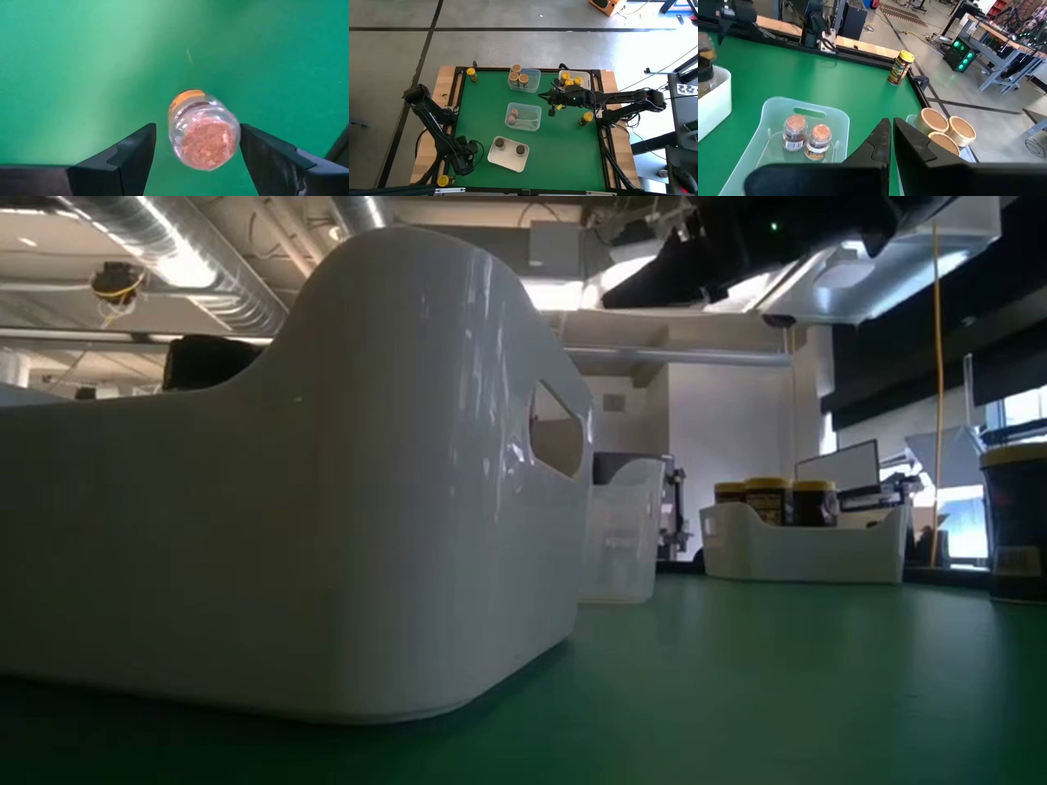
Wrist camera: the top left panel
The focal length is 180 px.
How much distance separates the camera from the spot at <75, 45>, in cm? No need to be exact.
roughly 13 cm
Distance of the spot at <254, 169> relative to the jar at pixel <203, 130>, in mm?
roughly 30 mm
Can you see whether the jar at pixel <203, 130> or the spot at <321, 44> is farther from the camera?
the spot at <321, 44>
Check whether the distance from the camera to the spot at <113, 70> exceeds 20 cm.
no
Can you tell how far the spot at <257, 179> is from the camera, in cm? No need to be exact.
roughly 8 cm
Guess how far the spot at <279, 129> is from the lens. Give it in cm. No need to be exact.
roughly 16 cm
